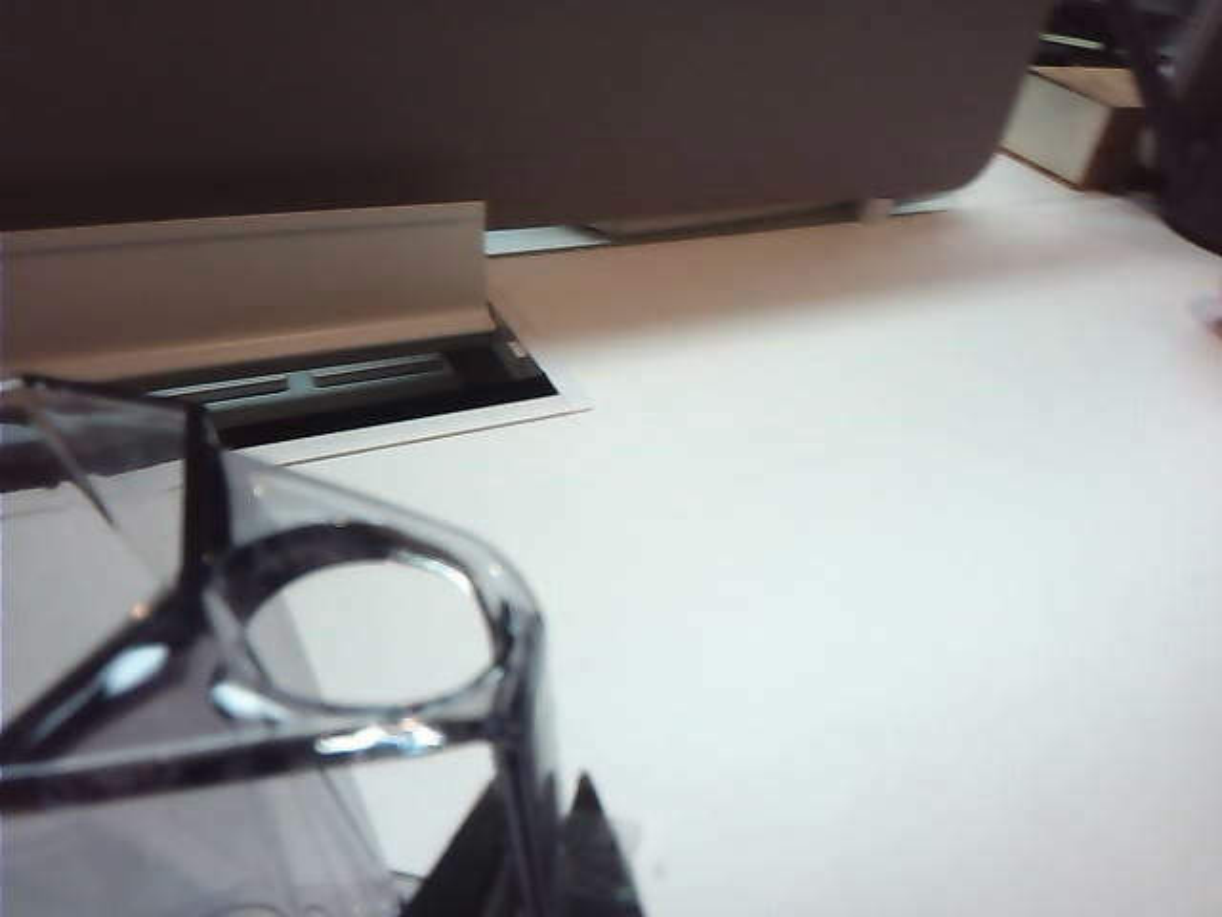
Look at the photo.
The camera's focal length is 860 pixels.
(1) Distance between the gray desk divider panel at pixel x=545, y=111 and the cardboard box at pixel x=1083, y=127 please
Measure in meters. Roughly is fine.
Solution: 0.56 metres
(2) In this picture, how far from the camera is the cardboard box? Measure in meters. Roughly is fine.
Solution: 0.78 metres
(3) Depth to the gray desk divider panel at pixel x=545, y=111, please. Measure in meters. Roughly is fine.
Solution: 0.47 metres
